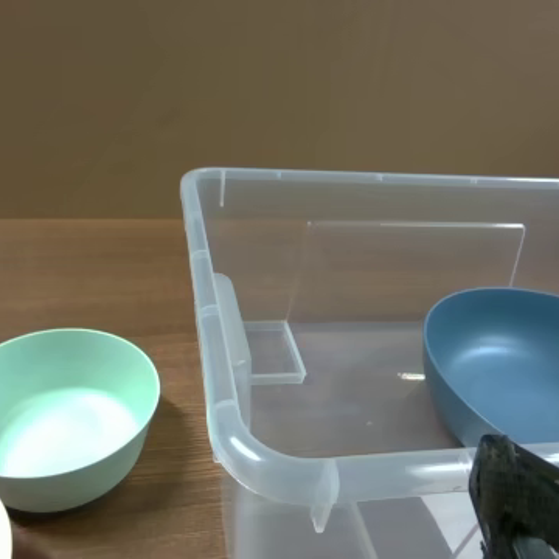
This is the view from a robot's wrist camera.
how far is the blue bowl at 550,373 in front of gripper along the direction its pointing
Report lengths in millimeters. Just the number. 228
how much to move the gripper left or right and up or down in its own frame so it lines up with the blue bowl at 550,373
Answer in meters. right 0.232 and down 0.149
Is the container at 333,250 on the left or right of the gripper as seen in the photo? right
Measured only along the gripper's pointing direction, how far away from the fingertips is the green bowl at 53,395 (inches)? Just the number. 7.9
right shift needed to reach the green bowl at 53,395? No.
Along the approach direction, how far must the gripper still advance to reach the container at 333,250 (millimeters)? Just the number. 300
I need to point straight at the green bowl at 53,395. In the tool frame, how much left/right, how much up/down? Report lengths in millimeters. left 121 and down 146
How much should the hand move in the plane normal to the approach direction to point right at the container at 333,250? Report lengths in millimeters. right 80 and down 83
